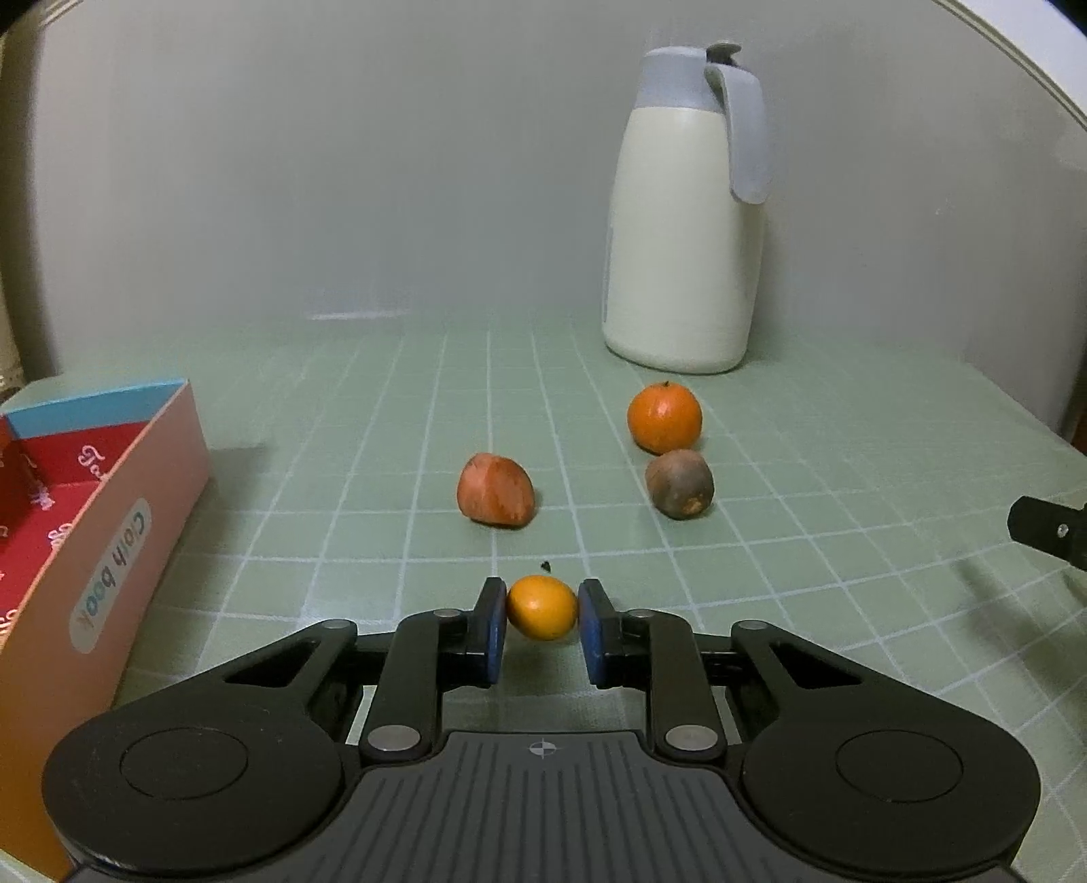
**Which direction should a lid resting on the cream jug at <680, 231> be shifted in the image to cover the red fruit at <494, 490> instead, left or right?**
left

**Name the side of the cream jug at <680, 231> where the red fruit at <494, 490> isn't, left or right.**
right

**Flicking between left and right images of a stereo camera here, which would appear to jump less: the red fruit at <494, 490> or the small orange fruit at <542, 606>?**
the red fruit

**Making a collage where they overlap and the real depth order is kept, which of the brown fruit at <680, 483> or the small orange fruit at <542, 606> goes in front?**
the small orange fruit

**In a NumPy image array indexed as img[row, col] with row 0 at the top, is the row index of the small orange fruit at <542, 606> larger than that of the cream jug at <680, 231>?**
yes

